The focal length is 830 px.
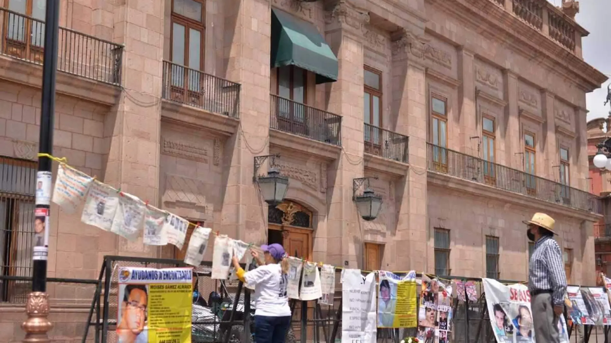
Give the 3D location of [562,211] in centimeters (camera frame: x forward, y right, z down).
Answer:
(3378, 1050, 162)

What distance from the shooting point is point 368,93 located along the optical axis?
24016 mm

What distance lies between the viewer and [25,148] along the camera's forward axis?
14391 mm

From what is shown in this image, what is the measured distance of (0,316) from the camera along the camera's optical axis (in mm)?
13617

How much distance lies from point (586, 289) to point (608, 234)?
3710cm

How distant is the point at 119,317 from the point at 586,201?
30.8 meters

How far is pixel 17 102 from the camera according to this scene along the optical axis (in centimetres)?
1438

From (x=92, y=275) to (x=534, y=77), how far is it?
75.7 ft

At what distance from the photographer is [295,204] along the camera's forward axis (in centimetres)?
2084

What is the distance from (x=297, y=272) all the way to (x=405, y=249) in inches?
481

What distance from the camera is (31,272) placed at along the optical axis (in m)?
14.3

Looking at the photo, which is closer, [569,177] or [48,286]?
[48,286]

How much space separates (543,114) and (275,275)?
84.6ft

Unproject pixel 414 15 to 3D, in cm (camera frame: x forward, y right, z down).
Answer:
(2519, 331, -475)

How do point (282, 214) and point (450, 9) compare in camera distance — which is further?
point (450, 9)

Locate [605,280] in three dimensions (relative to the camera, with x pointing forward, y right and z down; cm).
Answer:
(1878, 681, 248)

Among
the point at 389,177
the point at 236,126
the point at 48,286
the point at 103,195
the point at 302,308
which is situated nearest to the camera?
the point at 103,195

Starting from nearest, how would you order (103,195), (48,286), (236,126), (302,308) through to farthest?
(103,195) < (302,308) < (48,286) < (236,126)

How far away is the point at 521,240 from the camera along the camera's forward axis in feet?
102

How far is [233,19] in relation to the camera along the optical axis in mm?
19078

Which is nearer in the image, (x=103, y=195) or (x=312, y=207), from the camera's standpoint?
(x=103, y=195)

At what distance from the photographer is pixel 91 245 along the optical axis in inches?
602

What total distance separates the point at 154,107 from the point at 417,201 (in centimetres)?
1041
